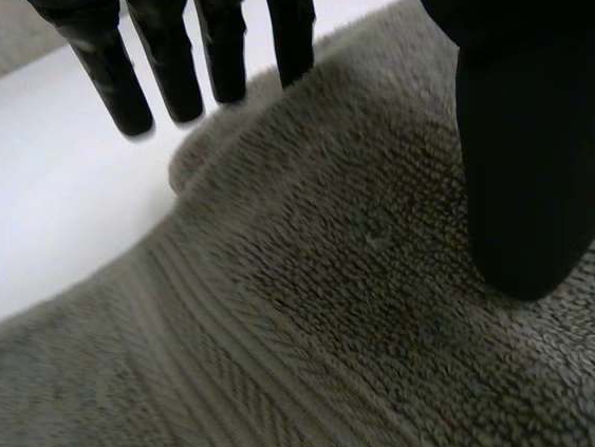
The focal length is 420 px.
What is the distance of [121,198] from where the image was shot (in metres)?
0.302

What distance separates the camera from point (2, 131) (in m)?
0.422

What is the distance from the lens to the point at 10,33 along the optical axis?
533mm

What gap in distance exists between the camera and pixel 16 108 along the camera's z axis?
458 mm

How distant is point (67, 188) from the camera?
324 mm

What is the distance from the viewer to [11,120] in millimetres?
437

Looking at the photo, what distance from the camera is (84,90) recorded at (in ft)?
1.448
